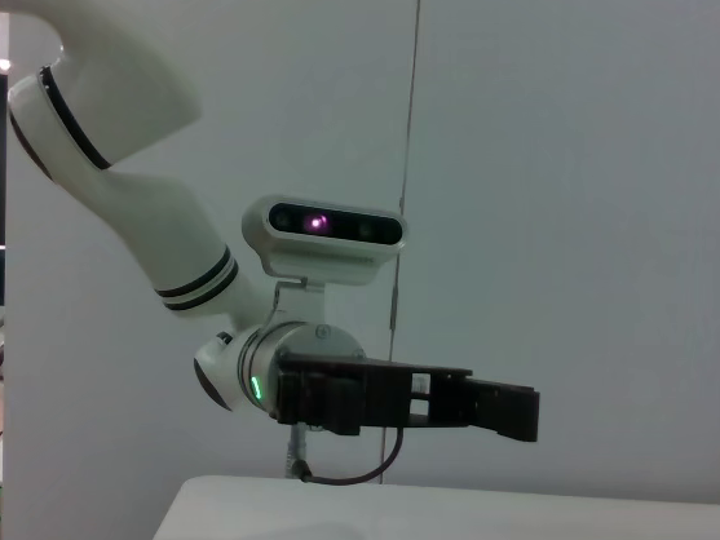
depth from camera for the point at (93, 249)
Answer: 30.2 in
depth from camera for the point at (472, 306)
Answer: 31.0 in
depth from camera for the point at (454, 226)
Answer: 30.5 in
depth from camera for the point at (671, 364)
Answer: 31.5 in
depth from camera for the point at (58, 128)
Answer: 16.5 in
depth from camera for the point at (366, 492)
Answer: 30.3 in
